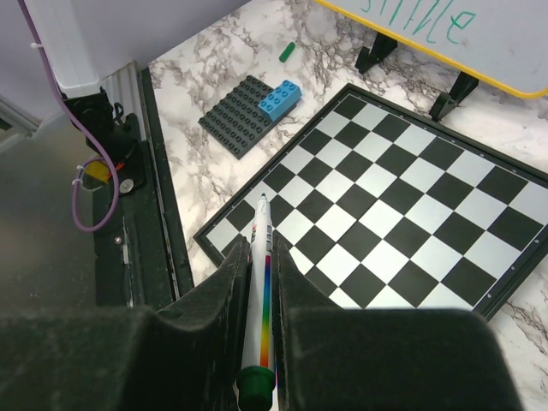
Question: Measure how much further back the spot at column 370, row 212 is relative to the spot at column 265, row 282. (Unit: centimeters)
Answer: ~26.7 cm

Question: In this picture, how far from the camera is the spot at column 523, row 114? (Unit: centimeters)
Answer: ~39.9 cm

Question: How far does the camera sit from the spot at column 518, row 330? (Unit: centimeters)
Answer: ~30.6 cm

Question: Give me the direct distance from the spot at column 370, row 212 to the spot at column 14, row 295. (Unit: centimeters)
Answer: ~59.9 cm

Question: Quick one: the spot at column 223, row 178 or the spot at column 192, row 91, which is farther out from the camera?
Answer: the spot at column 192, row 91

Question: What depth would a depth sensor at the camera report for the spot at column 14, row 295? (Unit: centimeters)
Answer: ~56.6 cm

